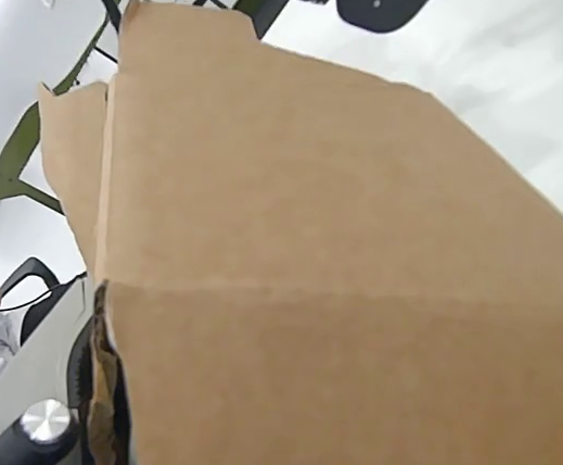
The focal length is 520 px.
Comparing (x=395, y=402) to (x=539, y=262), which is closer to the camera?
(x=395, y=402)

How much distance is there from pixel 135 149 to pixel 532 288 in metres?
0.07

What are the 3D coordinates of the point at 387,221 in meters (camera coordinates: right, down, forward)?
(0.017, -0.002, 0.093)

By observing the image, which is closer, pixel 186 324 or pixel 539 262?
pixel 186 324

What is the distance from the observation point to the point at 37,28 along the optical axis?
1.123 ft

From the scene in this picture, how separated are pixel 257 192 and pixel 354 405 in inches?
1.58

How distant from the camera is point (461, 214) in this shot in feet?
0.33

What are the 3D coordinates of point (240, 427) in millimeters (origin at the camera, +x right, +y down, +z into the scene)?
(-5, 23, 62)

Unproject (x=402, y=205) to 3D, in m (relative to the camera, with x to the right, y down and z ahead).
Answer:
(0.020, -0.005, 0.099)

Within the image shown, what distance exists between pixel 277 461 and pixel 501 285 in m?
0.04

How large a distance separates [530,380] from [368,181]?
4.3cm

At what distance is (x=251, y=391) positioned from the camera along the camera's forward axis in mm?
64

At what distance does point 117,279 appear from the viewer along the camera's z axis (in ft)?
0.21

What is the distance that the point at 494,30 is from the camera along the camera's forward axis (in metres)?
0.35

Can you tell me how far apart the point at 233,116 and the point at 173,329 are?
0.210 ft

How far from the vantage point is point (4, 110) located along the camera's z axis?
0.38 m

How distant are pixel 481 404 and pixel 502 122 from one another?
0.886 feet

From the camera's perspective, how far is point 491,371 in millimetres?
75

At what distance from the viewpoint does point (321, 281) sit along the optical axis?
0.248 ft

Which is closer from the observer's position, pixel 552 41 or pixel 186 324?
pixel 186 324

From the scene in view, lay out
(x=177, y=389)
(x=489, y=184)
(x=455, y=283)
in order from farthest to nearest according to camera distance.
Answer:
(x=489, y=184), (x=455, y=283), (x=177, y=389)

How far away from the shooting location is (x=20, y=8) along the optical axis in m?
0.33

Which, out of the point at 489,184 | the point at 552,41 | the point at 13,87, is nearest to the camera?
the point at 489,184
